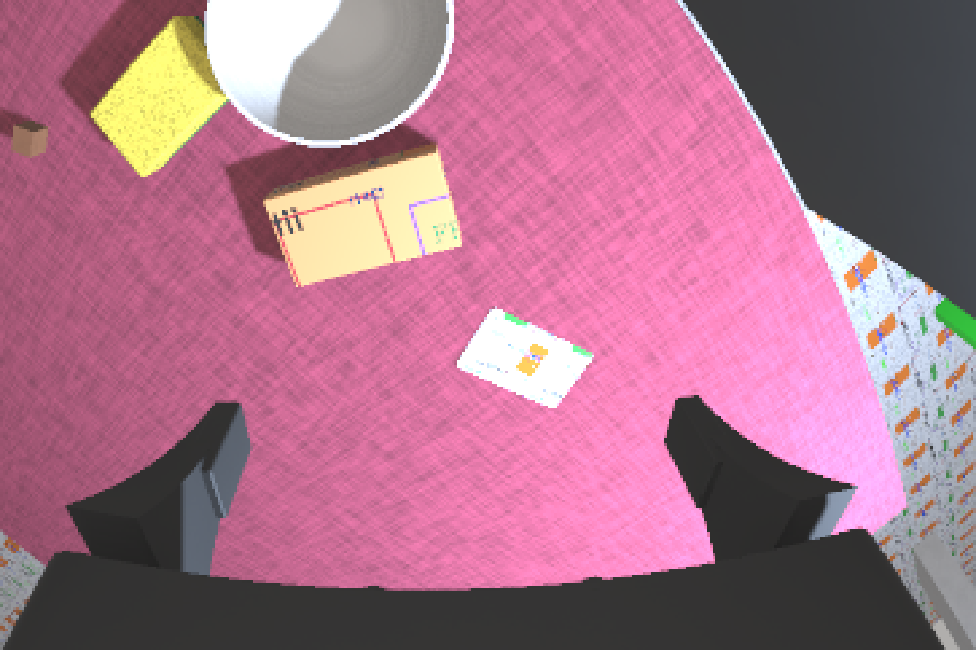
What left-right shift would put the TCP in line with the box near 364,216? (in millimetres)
45 mm left

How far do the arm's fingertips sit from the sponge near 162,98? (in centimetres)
26.4 cm

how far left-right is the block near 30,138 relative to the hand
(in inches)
11.0 in left

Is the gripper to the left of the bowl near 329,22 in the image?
no

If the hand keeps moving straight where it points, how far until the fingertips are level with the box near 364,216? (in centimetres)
20.1 cm

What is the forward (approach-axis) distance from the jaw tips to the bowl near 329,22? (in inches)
8.8 in

